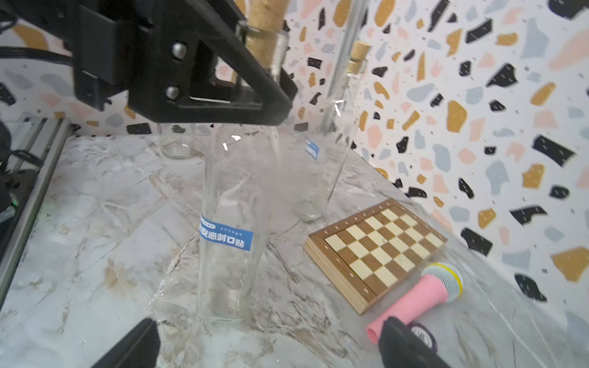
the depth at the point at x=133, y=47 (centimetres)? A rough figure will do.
11 cm
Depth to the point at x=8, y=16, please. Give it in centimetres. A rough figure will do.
13 cm
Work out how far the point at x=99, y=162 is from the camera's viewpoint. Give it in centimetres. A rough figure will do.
44 cm
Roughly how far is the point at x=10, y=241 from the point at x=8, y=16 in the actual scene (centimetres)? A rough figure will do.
30 cm
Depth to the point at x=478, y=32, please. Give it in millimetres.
522 mm
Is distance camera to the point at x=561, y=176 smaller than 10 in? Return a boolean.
false
